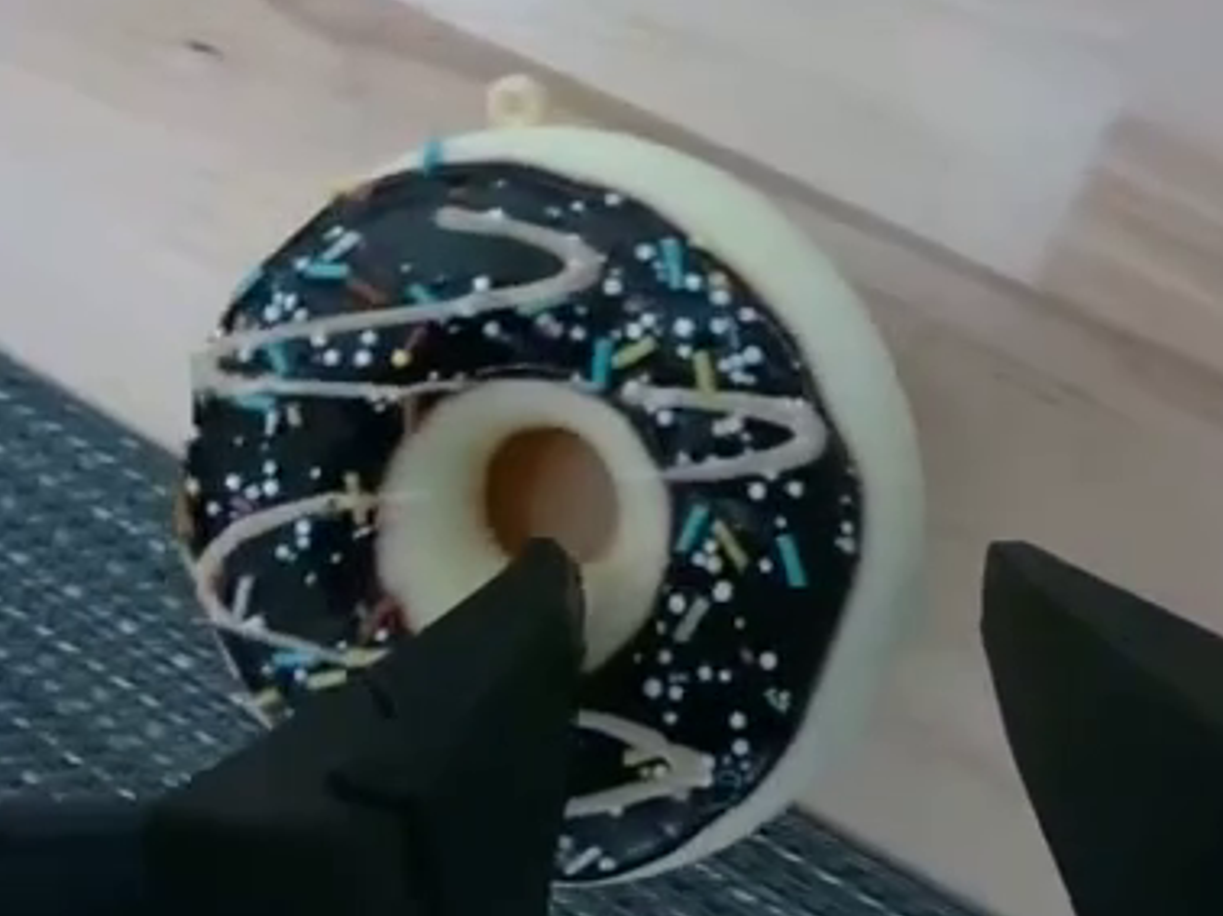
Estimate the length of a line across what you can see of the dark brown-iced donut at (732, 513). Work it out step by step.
Actual size ≈ 7.7 cm
Opposite edges: (235, 298), (879, 664)
Apparent size = sqrt((879 - 235)^2 + (664 - 298)^2) = 741 px
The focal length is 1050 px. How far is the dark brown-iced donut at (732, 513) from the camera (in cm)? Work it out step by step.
Depth = focal length * actual size / apparent size = 1050 * 7.7 / 741 = 10.9 cm
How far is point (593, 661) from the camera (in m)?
0.10
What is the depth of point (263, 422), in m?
0.11
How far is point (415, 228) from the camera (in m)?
0.10
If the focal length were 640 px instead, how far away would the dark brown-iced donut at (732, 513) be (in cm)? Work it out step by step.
Depth = focal length * actual size / apparent size = 640 * 7.7 / 741 = 6.7 cm
